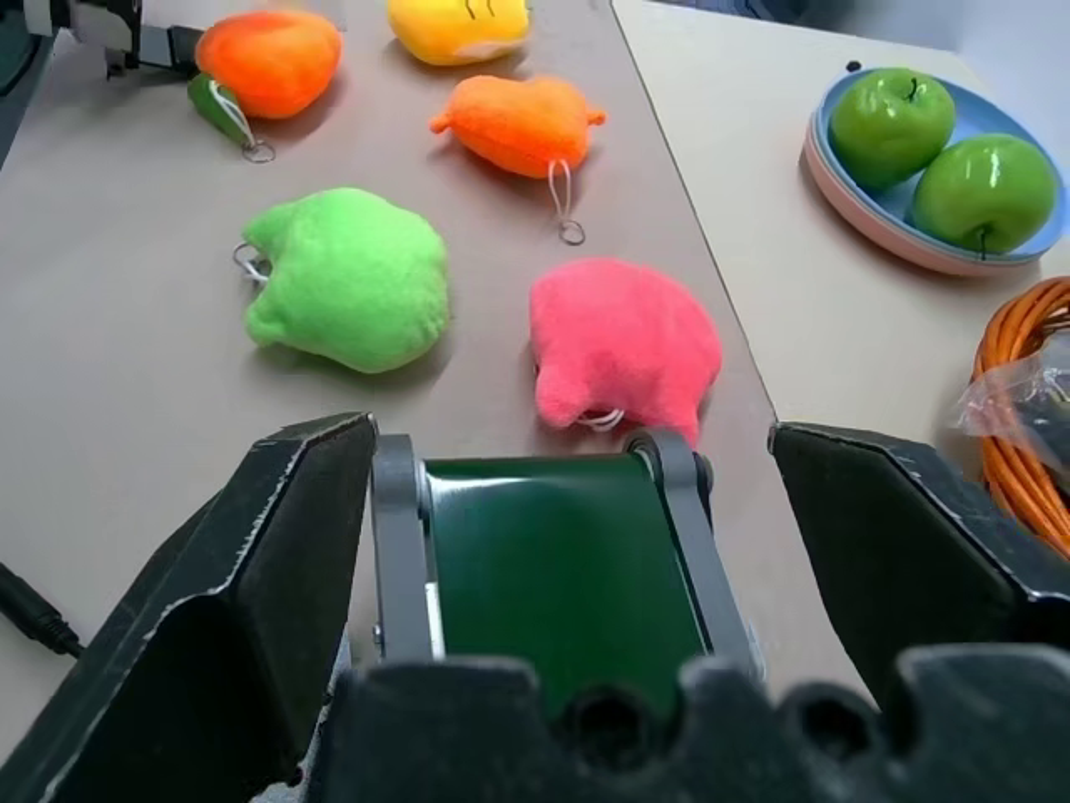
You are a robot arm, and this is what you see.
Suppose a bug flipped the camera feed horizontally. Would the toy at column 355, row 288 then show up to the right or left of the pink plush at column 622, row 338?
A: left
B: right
B
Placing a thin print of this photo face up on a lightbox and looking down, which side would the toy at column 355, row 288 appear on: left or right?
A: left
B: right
A
